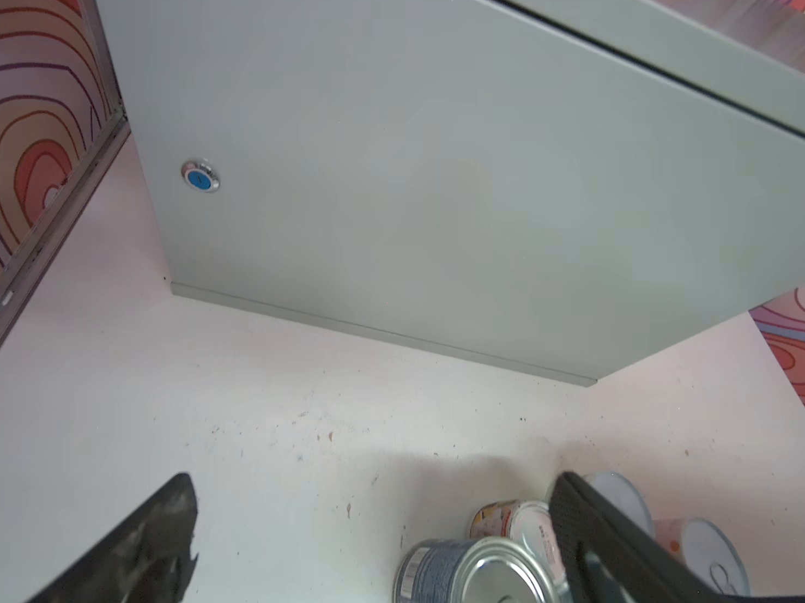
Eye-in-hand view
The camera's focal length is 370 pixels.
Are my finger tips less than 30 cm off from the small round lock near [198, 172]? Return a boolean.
true
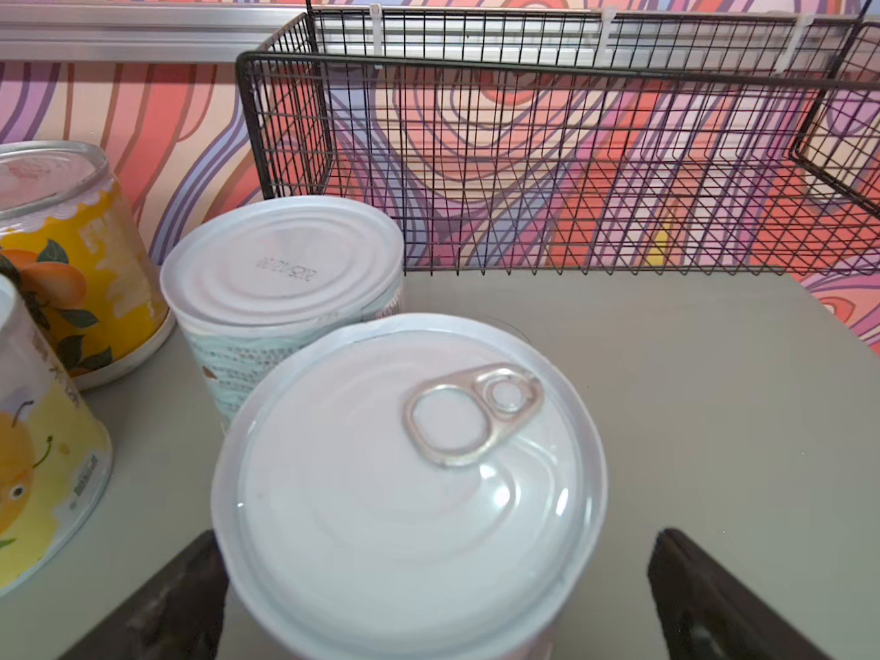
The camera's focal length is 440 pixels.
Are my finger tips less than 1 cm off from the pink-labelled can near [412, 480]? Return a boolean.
false
